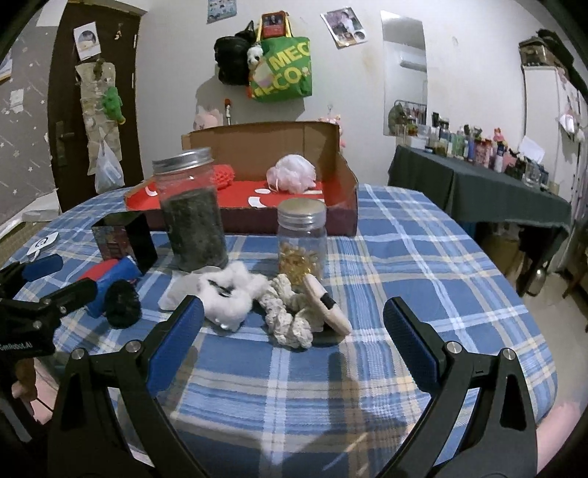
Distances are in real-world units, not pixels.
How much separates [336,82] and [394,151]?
553mm

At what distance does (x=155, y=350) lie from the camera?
6.2cm

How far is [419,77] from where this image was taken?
99.3cm

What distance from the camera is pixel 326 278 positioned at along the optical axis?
0.219 meters

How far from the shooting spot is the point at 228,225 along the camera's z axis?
294mm

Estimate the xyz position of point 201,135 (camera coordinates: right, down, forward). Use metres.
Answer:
(-0.220, -0.241, 0.482)

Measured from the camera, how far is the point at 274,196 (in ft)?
1.399

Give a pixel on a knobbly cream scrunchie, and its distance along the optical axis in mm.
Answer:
[289,316], 152 mm

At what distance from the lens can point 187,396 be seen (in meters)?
0.109

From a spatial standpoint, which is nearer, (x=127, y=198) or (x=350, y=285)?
(x=350, y=285)

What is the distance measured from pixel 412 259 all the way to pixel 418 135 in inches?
49.57

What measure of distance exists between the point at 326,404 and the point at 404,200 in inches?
16.00

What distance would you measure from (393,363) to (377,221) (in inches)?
9.32

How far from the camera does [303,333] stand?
14.1 centimetres

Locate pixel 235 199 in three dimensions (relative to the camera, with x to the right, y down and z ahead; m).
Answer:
(-0.105, -0.064, 0.411)

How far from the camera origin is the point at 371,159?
1.305 meters

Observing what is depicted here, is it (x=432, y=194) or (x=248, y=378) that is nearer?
(x=248, y=378)

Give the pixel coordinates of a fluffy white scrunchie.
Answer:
(230, 294)

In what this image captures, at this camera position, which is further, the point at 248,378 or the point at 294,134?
the point at 294,134
